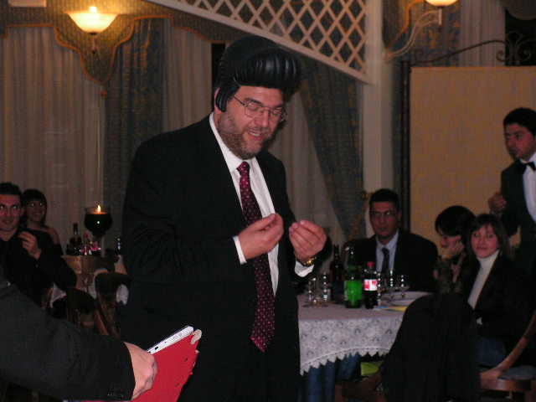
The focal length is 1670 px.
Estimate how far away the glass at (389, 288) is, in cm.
828.5
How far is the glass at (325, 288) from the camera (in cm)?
819.5
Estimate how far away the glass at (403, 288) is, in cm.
866.4
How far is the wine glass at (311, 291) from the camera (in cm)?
819.6
